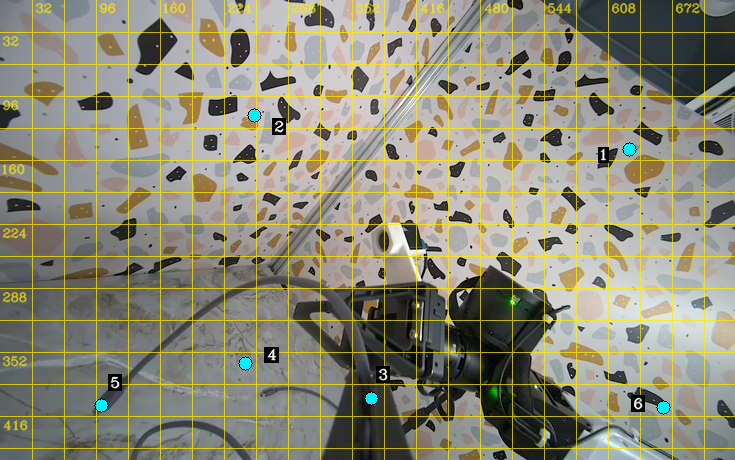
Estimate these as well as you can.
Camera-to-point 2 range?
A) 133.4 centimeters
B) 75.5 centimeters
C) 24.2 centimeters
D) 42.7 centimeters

D

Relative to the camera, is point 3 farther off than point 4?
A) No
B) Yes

A

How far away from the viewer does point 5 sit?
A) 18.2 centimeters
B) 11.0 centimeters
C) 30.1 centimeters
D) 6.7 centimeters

C

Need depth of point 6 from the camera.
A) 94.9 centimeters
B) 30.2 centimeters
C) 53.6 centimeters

C

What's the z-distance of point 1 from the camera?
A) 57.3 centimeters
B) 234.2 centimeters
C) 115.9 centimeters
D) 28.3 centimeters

A

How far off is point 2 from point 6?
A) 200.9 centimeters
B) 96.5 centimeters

B

